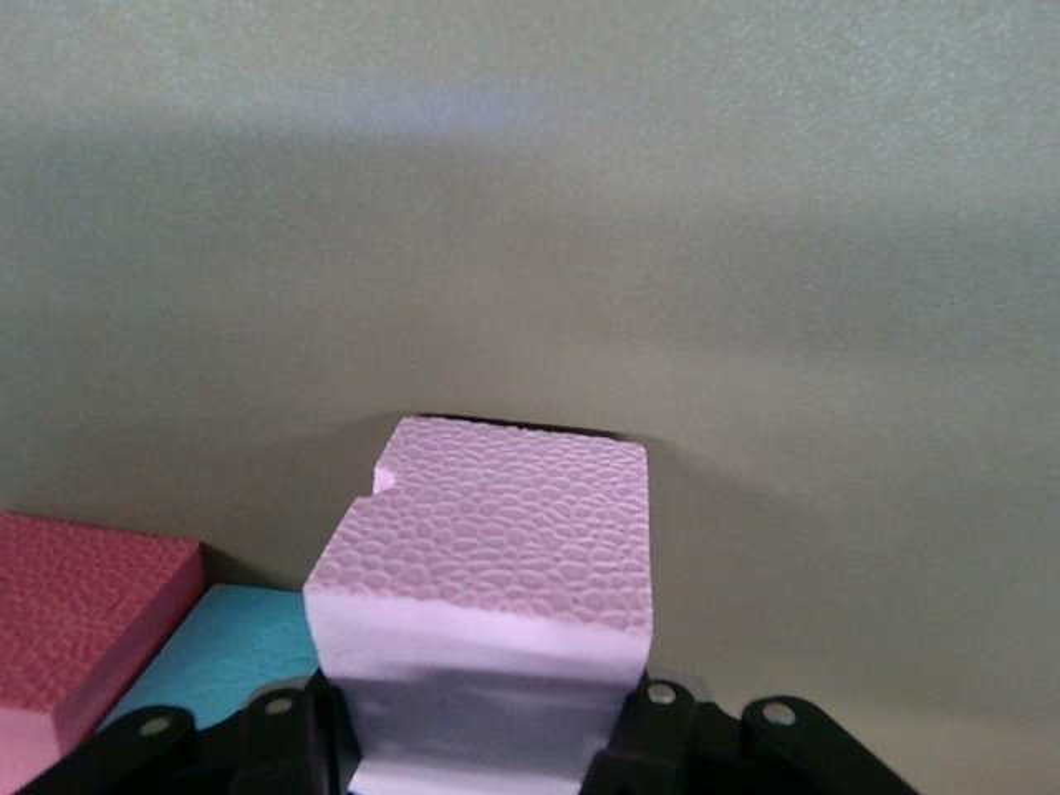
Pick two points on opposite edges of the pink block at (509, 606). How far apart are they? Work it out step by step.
Physical size ≈ 5.8 cm
Opposite edges: (307, 606), (651, 606)
Size in pixels = 651 − 307 = 344 px
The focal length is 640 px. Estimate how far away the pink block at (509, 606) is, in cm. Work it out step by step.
Depth = focal length × physical size ÷ size in pixels = 640 × 5.8 ÷ 344 = 10.8 cm
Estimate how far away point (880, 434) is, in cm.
16.0
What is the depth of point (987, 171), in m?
0.135
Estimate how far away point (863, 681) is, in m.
0.191
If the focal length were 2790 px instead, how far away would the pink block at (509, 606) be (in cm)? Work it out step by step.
Depth = focal length × physical size ÷ size in pixels = 2790 × 5.8 ÷ 344 = 47.0 cm
